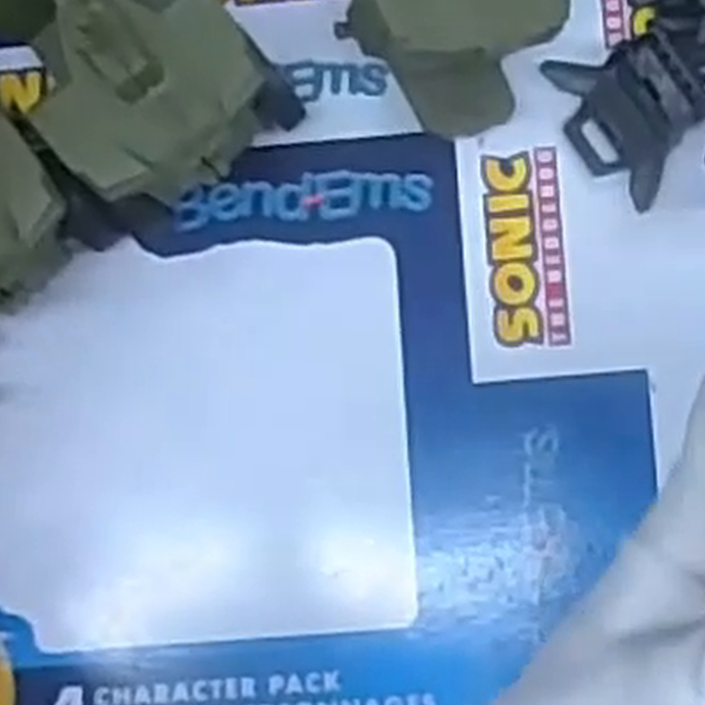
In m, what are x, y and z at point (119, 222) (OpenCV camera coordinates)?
(-0.088, -0.050, 0.517)

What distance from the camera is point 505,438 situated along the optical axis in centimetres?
51.2

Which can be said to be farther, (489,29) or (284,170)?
(284,170)

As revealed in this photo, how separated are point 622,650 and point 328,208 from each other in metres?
0.31

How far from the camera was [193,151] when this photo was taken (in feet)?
1.57

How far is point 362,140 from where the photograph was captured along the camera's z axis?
52.8 centimetres

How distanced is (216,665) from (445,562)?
97 mm

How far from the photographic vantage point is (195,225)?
1.778 feet

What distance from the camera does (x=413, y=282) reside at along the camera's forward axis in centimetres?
52.3

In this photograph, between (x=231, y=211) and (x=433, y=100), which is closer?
(x=433, y=100)

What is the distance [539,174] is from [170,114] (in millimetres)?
144

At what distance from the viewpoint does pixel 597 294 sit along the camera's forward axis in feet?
1.67

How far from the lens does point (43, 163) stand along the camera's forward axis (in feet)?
1.62

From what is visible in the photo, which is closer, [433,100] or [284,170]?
[433,100]

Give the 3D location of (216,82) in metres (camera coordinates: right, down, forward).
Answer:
(-0.048, -0.096, 0.476)

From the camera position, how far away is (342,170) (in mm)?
533

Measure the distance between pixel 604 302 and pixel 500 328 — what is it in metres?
0.04

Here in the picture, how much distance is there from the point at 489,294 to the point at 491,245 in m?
0.02

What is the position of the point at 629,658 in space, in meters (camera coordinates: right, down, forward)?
(0.052, 0.058, 0.246)

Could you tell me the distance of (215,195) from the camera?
0.54 m

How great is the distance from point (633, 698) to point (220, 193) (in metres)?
0.34
